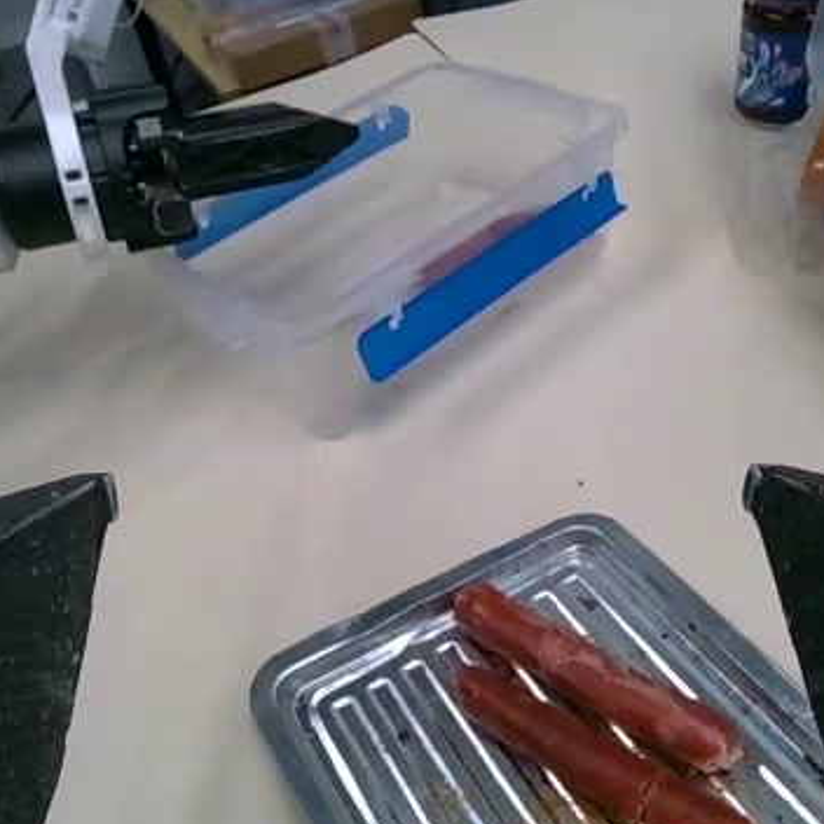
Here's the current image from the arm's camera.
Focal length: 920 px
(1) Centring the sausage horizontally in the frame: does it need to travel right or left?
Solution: Left
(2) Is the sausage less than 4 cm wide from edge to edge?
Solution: Yes
